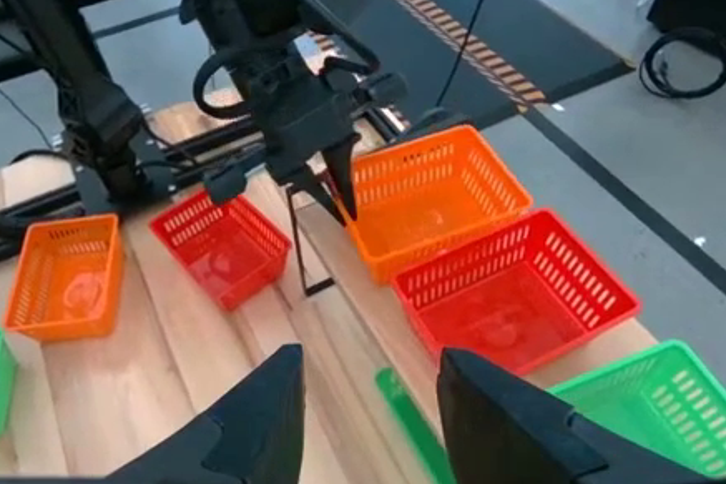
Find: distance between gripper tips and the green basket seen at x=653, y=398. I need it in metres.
0.404 m
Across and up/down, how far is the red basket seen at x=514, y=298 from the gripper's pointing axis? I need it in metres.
0.160 m to the right and 0.138 m down
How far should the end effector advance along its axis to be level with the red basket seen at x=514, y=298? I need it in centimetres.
35.1 cm
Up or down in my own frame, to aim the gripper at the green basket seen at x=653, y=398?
down
